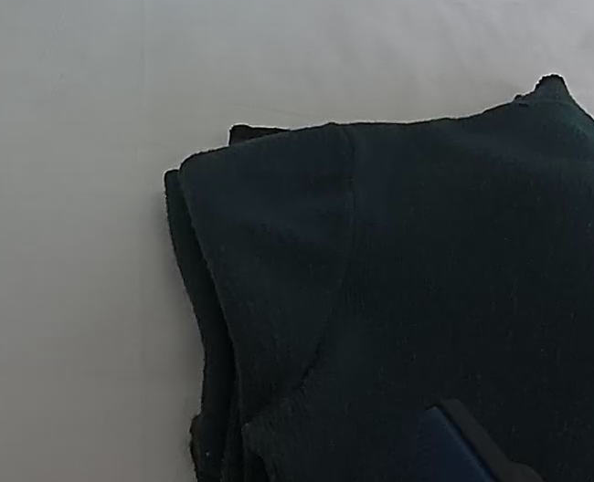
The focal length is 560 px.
Could you estimate how far the spot at <340, 62> is from the camera, in inches? Looking through the camera, the spot at <340, 62> is about 15 in away.
How far away does the white bed sheet at <1, 155> sit from the point where this was shot, in inches? The camera's distance to the white bed sheet at <1, 155> comes out to 12 in.
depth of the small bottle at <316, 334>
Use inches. I can't find the small bottle in this picture.
Could you estimate how far the spot at <527, 350> is from the camera, in inches? From the lens, the spot at <527, 350> is about 8 in away.
What's the z-distance of the dark green knitted garment at <449, 356> from the camera, in inches? Relative to the camera, the dark green knitted garment at <449, 356> sits at a depth of 7 in.
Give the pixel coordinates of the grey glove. No grey glove in view, so I can't say.
